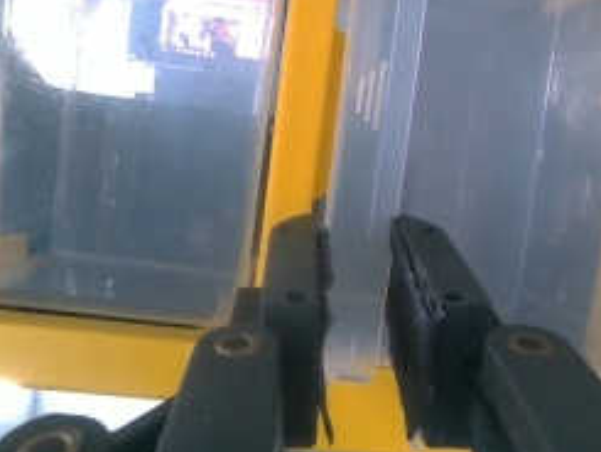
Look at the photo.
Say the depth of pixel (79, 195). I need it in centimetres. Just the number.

12.8

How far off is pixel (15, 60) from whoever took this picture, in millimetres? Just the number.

122

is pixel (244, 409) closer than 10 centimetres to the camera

Yes.

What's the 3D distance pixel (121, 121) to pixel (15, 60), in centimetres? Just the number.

2.7

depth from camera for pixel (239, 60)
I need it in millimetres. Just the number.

126

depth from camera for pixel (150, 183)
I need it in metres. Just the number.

0.129

